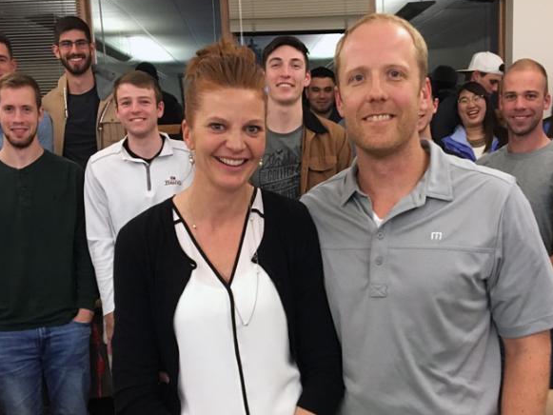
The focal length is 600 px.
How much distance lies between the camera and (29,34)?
4.92 m

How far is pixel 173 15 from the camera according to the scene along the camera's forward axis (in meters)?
5.21

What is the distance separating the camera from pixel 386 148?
1.35 metres

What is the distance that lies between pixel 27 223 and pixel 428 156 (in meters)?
1.86

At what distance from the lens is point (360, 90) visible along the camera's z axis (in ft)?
4.49

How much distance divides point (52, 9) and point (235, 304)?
4301 millimetres

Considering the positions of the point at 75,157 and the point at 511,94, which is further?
the point at 75,157

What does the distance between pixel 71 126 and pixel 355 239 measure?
8.03 ft

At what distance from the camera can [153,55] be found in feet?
16.6

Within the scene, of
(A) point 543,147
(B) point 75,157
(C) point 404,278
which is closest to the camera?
(C) point 404,278

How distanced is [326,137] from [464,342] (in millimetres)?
1446

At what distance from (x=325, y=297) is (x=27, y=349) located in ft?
5.70

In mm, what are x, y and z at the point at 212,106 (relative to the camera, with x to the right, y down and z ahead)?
(-148, -236, 1398)

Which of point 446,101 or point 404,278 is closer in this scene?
point 404,278

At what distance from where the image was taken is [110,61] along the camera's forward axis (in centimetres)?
499

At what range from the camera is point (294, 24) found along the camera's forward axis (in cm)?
497

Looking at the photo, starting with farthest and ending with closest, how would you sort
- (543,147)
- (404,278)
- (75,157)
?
(75,157)
(543,147)
(404,278)

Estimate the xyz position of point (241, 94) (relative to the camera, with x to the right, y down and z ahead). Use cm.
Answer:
(-8, -26, 140)

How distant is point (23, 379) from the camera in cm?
262

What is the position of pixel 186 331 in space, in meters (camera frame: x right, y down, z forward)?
(-0.21, 0.28, 1.37)

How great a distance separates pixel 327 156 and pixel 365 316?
132 cm

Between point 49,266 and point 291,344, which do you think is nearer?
point 291,344

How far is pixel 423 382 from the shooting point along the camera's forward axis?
51.2 inches
